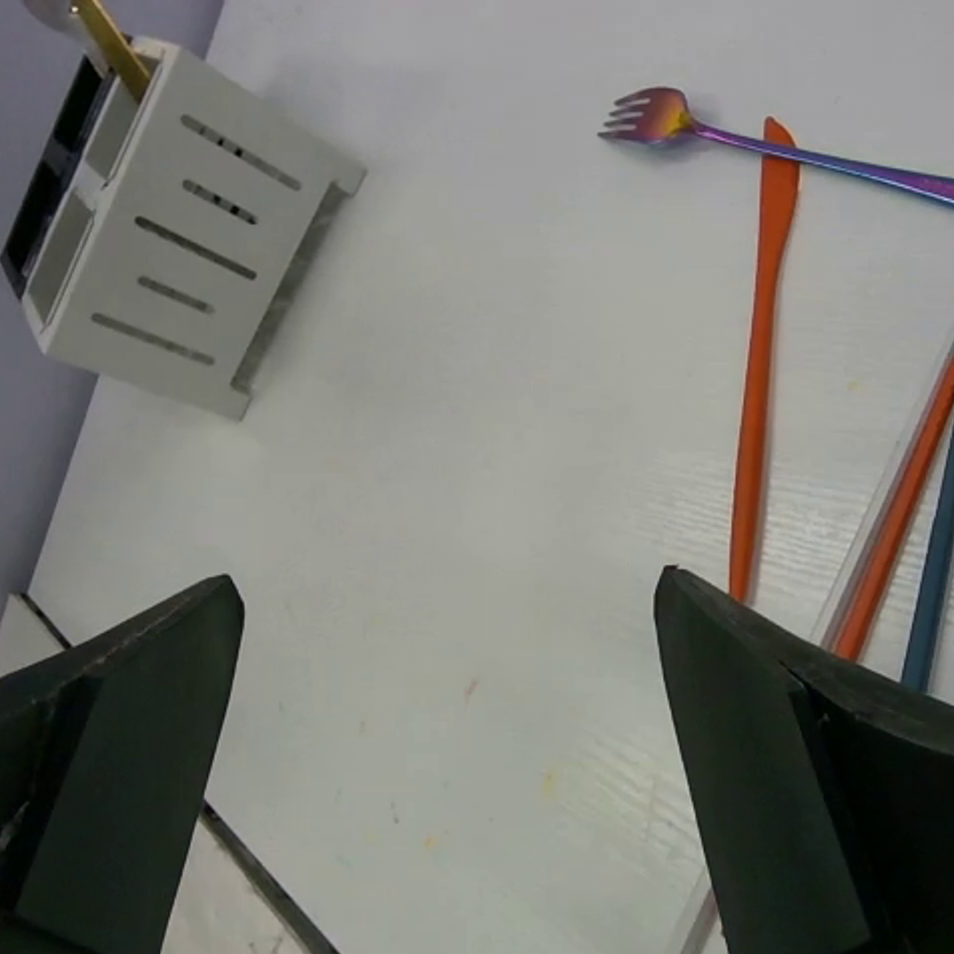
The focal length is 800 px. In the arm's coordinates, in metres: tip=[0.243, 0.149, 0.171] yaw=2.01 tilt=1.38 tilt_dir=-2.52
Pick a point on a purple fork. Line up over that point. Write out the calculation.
Purple fork: pixel (652, 115)
Spot straight below the gripper: (784, 689)
Gap right in the image ≈ -0.002 m
Gap up in the image ≈ 0.229 m
Image right, in the arm's axes = (cos(yaw), sin(yaw)) = (cos(2.01), sin(2.01)) = (-0.425, 0.905)
Image up, in the arm's axes = (-sin(yaw), cos(yaw)) = (-0.905, -0.425)
Move = gap right * image right + gap up * image up = -0.002 * (-0.425, 0.905) + 0.229 * (-0.905, -0.425) = (-0.206, -0.099) m
New position = tip + move = (0.243, 0.149) + (-0.206, -0.099) = (0.037, 0.050) m
Distance to move = sqrt((-0.206)^2 + (-0.099)^2) = 0.229 m
Lined up before moving (within 0.02 m)? 0.229 >= 0.02, so no
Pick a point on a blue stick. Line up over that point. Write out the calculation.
Blue stick: pixel (918, 662)
Spot straight below the gripper: (784, 689)
Gap right in the image ≈ 0.040 m
Gap up in the image ≈ 0.001 m
Image right, in the arm's axes = (cos(yaw), sin(yaw)) = (cos(2.01), sin(2.01)) = (-0.425, 0.905)
Image up, in the arm's axes = (-sin(yaw), cos(yaw)) = (-0.905, -0.425)
Move = gap right * image right + gap up * image up = 0.040 * (-0.425, 0.905) + 0.001 * (-0.905, -0.425) = (-0.018, 0.036) m
New position = tip + move = (0.243, 0.149) + (-0.018, 0.036) = (0.225, 0.185) m
Distance to move = sqrt((-0.018)^2 + 0.036^2) = 0.040 m
Lined up before moving (within 0.02 m)? 0.040 >= 0.02, so no
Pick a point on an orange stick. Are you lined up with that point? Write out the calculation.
Orange stick: pixel (874, 582)
Spot straight below the gripper: (784, 689)
Gap right in the image ≈ 0.033 m
Gap up in the image ≈ 0.026 m
Image right, in the arm's axes = (cos(yaw), sin(yaw)) = (cos(2.01), sin(2.01)) = (-0.425, 0.905)
Image up, in the arm's axes = (-sin(yaw), cos(yaw)) = (-0.905, -0.425)
Move = gap right * image right + gap up * image up = 0.033 * (-0.425, 0.905) + 0.026 * (-0.905, -0.425) = (-0.038, 0.019) m
New position = tip + move = (0.243, 0.149) + (-0.038, 0.019) = (0.205, 0.168) m
Distance to move = sqrt((-0.038)^2 + 0.019^2) = 0.042 m
Lined up (within 0.02 m)? 0.042 >= 0.02, so no
